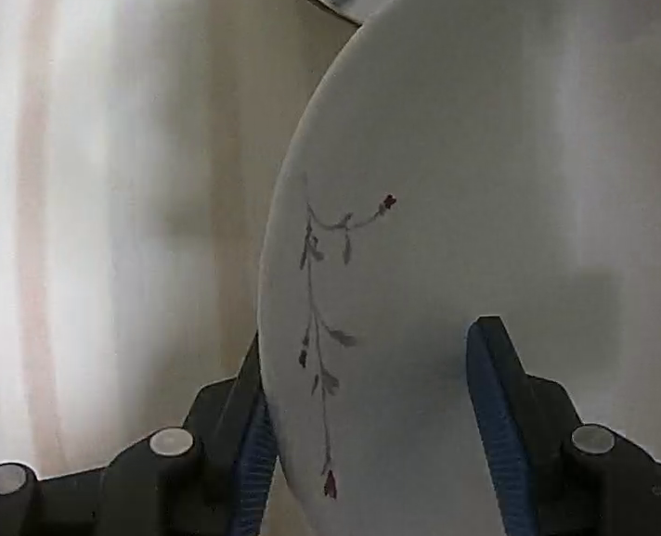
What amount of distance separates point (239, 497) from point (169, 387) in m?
0.150

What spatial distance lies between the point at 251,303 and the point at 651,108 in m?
0.160

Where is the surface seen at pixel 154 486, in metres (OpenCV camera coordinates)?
(-0.025, 0.031, 0.073)

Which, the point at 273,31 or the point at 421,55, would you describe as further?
the point at 273,31

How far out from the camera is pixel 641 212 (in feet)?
0.494

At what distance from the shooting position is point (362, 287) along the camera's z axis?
0.131 m

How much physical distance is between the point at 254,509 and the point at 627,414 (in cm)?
11.7

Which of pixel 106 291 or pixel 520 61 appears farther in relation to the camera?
pixel 106 291

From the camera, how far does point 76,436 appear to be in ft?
0.702

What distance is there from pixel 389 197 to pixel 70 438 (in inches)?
6.81

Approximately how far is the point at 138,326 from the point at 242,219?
6.0 centimetres

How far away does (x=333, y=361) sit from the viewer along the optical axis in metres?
0.128

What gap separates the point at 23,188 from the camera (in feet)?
0.705

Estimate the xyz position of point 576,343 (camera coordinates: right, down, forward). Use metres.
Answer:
(0.068, 0.023, 0.148)

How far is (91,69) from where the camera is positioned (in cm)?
21.9

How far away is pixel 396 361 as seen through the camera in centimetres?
13.6

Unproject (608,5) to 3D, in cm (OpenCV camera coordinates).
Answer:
(7.8, -7.3, 13.4)

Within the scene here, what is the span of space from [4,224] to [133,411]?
94 millimetres

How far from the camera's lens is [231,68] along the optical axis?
0.734 feet

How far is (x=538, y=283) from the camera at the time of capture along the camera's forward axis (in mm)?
148

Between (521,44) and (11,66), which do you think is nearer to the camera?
(521,44)
